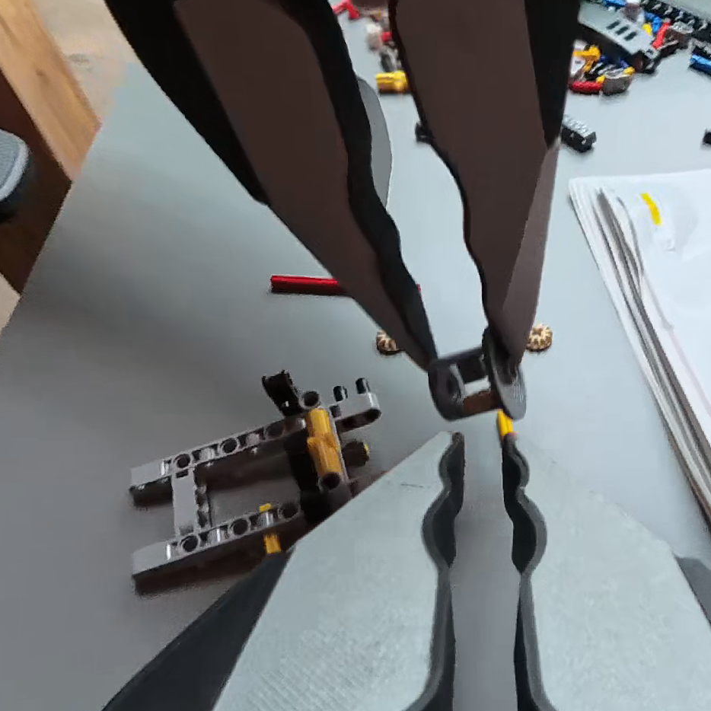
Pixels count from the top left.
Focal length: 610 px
<question>I'm wondering how far the surface at 424,79 is from the surface at 556,94. Report lengths in centimetres. A rough figure will do. Answer in JSON.</question>
<answer>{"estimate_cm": 3}</answer>
<question>If I'm looking through this camera, how far away is the surface at 29,175 in centimetres? A rough figure will do. Answer in JSON.</question>
<answer>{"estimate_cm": 43}</answer>
<question>Hey, which is nearer the camera, the surface at 556,94 or the surface at 145,643? Answer in JSON.</question>
<answer>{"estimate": "surface at 556,94"}</answer>
